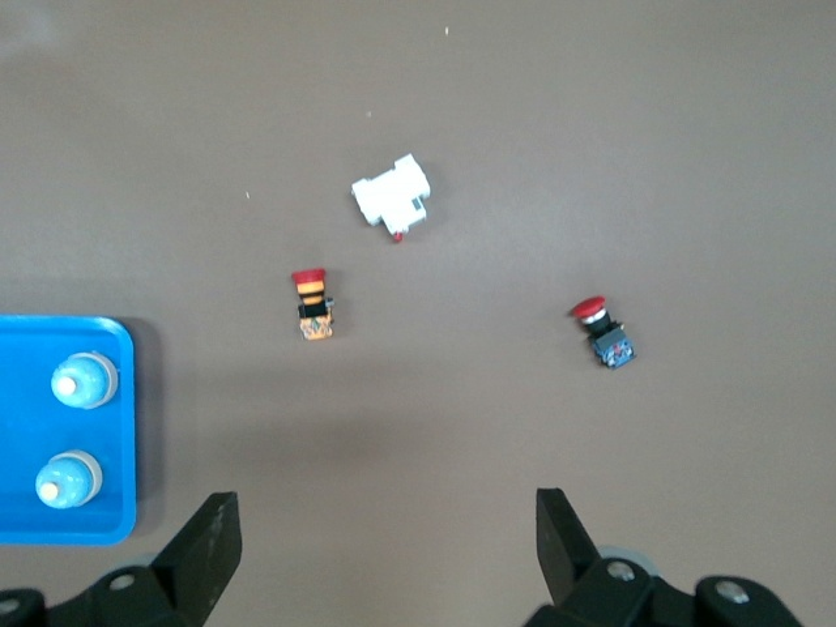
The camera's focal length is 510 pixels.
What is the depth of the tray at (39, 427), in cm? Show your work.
Real span ≈ 26.4 cm
Opposite edges: (67, 316), (67, 544)
Span in the image = 544 - 316 = 228 px
Distance = focal length × real span / span in the image = 510 × 26.4 / 228 = 59.1 cm
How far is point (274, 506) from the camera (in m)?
0.602
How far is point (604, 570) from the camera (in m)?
0.105
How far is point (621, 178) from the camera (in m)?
0.569
